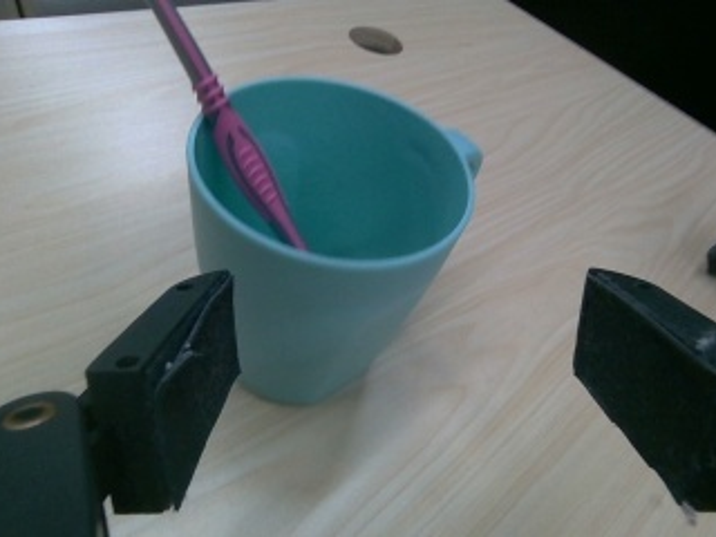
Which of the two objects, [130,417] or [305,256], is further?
[305,256]

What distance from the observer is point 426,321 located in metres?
0.24

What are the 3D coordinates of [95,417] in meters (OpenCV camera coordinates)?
(-0.035, 0.020, 0.065)

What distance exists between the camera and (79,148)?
0.26 m

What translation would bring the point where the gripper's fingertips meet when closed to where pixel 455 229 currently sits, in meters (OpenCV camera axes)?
(0.016, -0.017, 0.023)

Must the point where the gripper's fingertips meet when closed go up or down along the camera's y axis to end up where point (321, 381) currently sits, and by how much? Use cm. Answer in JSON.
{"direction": "down", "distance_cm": 3.6}

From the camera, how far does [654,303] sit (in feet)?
0.27

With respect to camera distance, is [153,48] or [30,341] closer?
[30,341]

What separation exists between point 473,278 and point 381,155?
110mm

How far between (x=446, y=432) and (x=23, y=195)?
0.744ft

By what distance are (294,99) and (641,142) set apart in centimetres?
38.0

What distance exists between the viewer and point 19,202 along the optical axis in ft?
0.75

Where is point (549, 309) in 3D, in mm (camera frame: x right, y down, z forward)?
(106, 23, 269)

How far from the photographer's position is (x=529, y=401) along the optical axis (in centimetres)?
22.7

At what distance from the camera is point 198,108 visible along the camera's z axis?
30.7 cm

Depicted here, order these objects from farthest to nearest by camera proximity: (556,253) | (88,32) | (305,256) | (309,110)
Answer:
(88,32), (556,253), (309,110), (305,256)

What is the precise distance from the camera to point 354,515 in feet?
0.58

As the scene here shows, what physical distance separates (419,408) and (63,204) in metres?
0.20

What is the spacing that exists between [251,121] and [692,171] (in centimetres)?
41.5

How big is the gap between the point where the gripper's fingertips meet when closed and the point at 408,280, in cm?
2.1

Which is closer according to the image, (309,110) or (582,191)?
(309,110)

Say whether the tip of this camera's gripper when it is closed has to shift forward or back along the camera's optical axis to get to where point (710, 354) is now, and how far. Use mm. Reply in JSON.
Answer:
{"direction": "back", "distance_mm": 45}

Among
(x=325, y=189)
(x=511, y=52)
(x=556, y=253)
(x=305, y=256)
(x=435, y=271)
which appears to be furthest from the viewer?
(x=511, y=52)

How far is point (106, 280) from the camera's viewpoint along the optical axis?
0.700 feet

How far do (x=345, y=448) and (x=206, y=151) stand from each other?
12.4 centimetres

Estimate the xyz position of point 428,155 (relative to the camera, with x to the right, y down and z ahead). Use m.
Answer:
(0.025, -0.040, 0.174)

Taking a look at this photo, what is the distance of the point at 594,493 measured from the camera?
0.21 m
